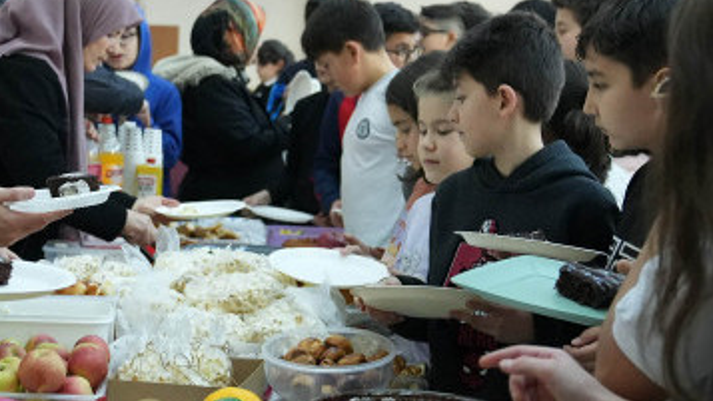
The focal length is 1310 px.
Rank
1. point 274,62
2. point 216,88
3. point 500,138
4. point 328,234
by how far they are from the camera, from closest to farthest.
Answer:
point 500,138 → point 328,234 → point 216,88 → point 274,62

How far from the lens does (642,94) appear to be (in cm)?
226

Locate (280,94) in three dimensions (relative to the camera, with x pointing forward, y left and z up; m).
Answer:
(8.00, 0.47, 0.65)

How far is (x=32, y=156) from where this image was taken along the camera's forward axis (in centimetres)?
338

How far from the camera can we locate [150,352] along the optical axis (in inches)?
89.9

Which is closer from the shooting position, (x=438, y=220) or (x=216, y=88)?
(x=438, y=220)

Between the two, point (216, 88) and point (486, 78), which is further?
point (216, 88)

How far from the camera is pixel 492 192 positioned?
2790 millimetres

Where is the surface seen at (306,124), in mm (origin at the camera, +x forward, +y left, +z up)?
(5946, 228, 344)

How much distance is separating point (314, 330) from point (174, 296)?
0.49m

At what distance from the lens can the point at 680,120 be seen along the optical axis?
3.94 feet

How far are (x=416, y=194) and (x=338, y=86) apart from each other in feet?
4.87

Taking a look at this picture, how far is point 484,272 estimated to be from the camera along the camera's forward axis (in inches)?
80.0

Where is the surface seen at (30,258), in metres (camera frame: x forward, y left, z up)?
(3.70, 0.94, -0.17)

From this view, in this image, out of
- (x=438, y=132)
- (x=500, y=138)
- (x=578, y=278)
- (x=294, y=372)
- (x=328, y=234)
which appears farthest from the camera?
(x=328, y=234)

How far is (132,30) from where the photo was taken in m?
4.72

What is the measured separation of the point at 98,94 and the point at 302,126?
1.31m

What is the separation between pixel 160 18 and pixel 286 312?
471 inches

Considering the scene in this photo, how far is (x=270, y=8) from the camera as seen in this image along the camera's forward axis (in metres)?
14.3

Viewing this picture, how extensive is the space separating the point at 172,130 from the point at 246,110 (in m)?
0.36

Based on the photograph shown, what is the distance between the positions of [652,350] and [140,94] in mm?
3783

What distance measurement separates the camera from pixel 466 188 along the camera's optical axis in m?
2.90

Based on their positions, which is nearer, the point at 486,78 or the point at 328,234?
the point at 486,78
